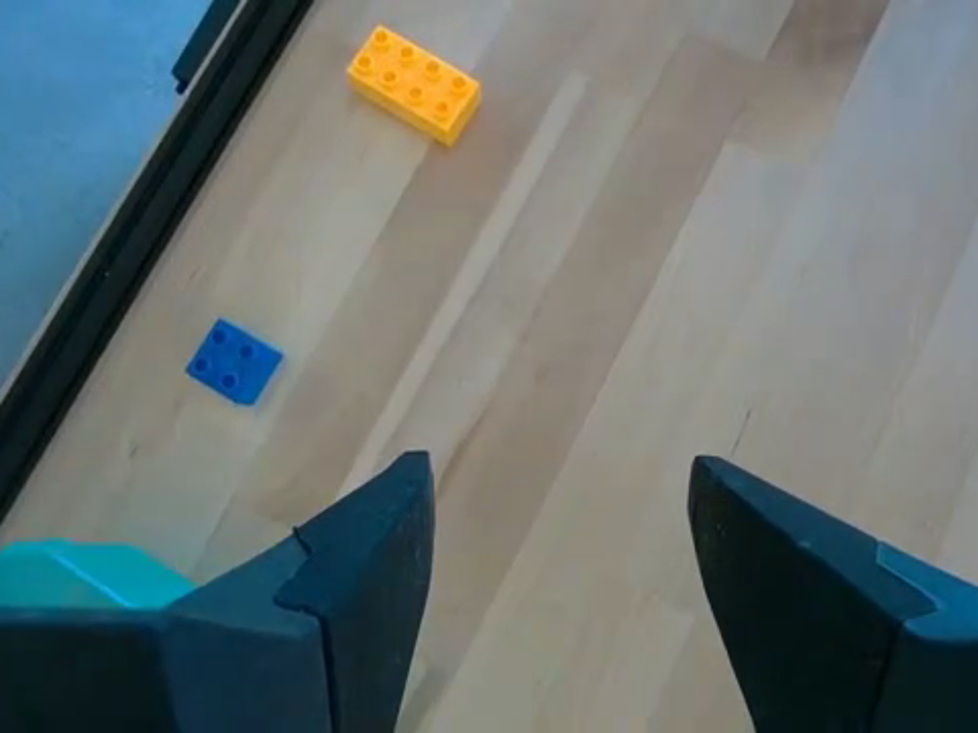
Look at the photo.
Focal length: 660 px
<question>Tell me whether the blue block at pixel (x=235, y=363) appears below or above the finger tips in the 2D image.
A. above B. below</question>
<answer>A</answer>
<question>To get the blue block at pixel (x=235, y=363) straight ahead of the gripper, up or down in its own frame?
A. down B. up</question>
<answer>A</answer>
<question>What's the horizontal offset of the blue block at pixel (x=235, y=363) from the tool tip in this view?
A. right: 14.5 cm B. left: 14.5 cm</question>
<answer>B</answer>
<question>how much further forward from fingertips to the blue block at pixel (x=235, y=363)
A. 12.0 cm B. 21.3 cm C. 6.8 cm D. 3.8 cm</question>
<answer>B</answer>
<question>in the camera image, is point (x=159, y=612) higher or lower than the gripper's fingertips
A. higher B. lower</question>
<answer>B</answer>
